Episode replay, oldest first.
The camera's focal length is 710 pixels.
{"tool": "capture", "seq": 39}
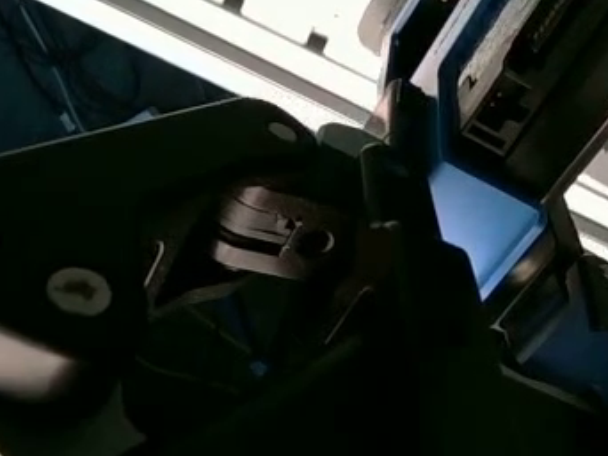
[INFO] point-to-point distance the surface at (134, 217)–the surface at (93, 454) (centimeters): 2.7
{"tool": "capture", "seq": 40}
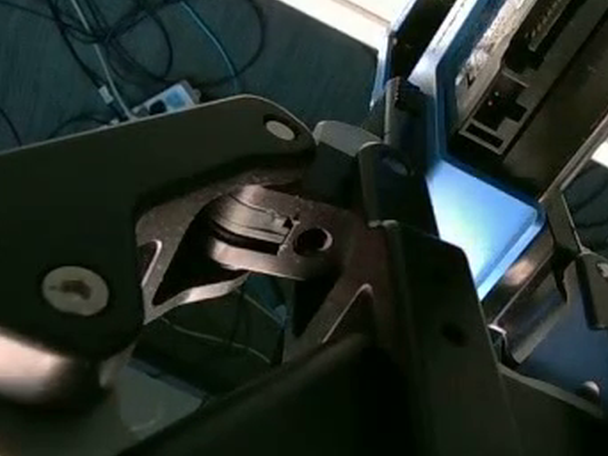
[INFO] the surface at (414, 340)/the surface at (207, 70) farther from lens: surface at (207, 70)
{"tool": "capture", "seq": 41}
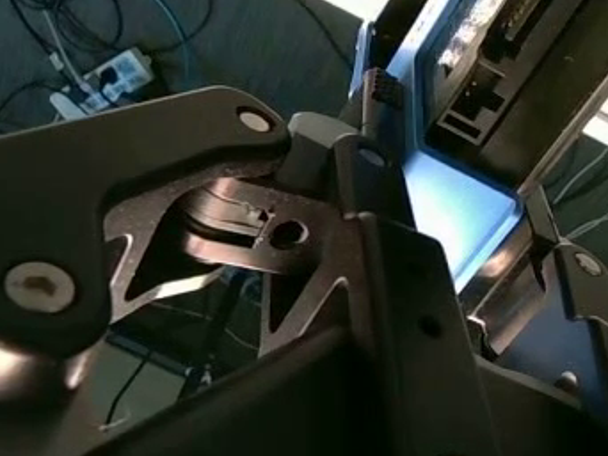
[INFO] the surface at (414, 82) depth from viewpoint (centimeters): 14.8
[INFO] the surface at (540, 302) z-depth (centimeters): 12.1
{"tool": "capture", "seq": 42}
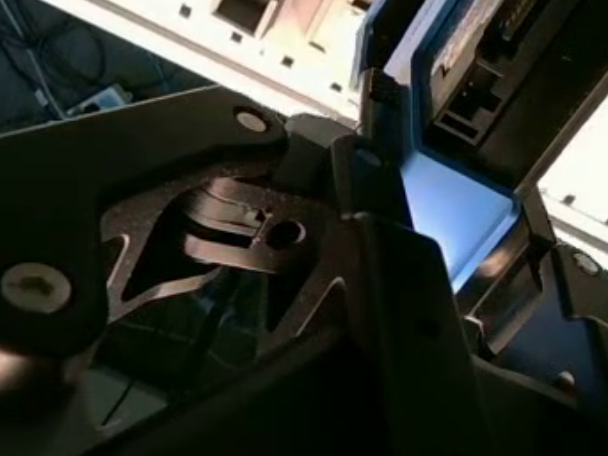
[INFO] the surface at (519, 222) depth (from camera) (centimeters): 13.4
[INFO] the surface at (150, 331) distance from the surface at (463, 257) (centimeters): 173.8
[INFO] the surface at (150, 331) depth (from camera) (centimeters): 180.9
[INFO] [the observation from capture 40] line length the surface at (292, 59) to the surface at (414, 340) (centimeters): 131.6
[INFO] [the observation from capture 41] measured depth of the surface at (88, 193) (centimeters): 8.5
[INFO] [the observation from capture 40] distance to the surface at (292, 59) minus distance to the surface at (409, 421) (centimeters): 128.0
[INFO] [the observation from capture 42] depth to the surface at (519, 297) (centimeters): 12.7
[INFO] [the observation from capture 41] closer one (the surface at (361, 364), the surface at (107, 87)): surface at (361, 364)
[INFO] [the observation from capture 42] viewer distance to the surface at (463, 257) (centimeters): 13.8
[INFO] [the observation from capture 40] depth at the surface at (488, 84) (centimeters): 12.3
